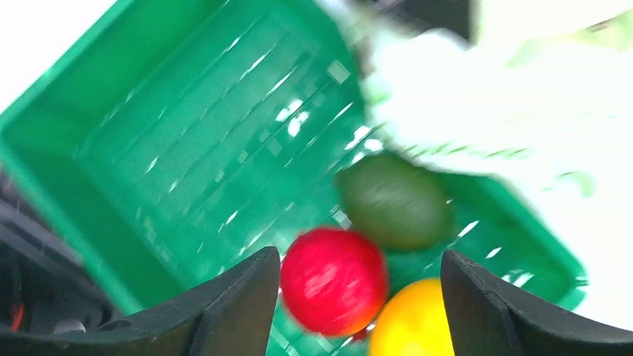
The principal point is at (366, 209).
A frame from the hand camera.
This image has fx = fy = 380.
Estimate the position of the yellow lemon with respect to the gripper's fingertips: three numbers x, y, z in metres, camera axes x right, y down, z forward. (0.033, 0.064, 0.096)
